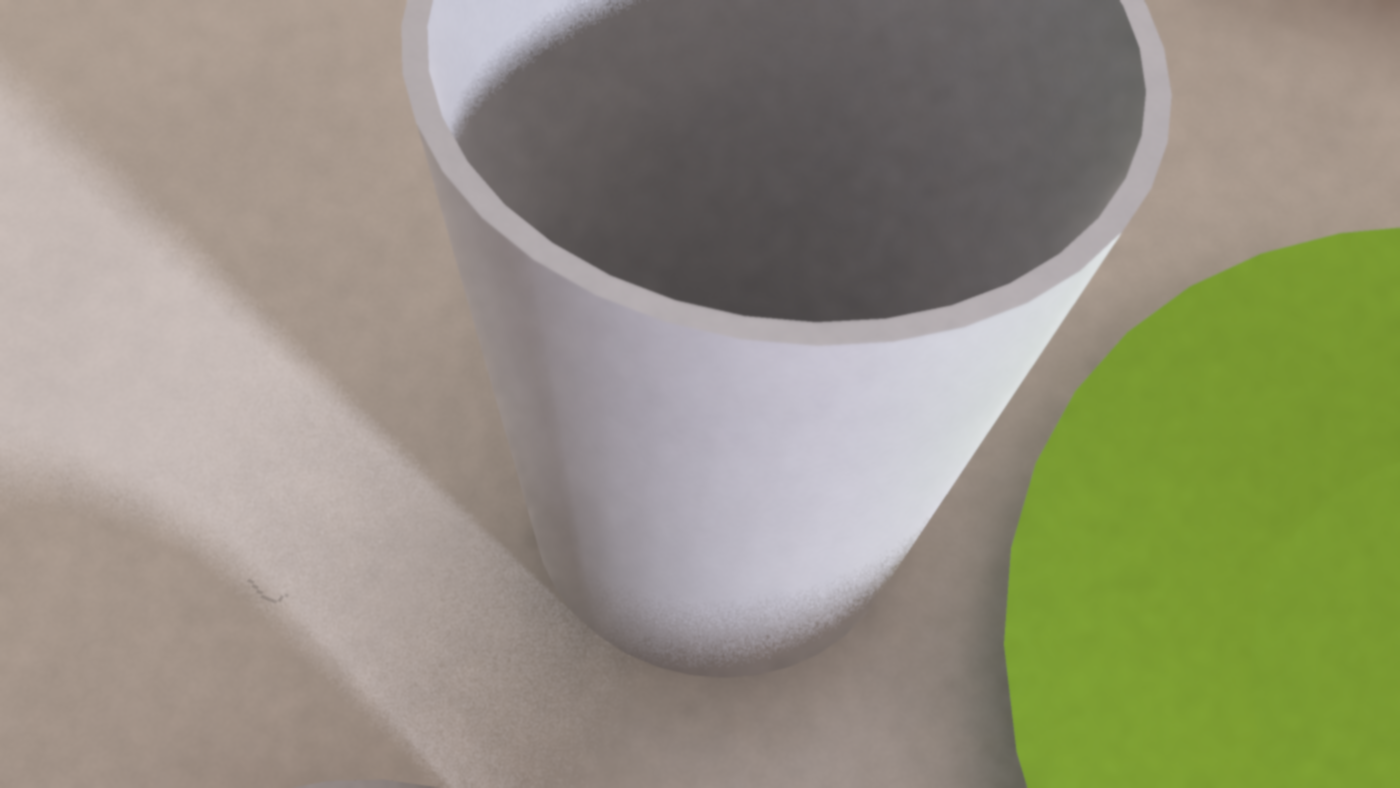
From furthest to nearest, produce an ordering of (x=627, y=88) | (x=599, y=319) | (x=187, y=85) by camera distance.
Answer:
(x=187, y=85), (x=627, y=88), (x=599, y=319)

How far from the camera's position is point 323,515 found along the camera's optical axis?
272mm

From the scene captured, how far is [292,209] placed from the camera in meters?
0.31

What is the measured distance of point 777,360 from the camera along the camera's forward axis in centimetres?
16.6

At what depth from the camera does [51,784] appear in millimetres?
242

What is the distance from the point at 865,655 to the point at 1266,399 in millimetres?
88

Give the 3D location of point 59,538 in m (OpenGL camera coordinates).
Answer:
(-0.107, -0.024, -0.266)

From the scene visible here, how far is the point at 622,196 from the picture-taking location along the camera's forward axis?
0.835ft

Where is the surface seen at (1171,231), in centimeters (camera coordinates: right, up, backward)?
(9.5, 3.3, -32.3)

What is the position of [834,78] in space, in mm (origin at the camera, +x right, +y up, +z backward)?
(20, 48, -242)

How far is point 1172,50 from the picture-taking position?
35.4 cm

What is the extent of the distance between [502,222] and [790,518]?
0.06 m

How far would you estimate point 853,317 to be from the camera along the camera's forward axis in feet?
0.89

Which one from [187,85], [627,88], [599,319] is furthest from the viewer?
[187,85]

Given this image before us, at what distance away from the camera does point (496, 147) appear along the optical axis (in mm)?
220

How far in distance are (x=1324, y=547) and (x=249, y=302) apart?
198mm

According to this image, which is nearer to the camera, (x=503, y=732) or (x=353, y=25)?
(x=503, y=732)

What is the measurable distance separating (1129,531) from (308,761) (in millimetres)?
138

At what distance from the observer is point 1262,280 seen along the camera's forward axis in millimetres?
297

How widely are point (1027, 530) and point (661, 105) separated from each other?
91 millimetres

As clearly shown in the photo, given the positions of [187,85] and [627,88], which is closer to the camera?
[627,88]

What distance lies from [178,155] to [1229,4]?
233 millimetres
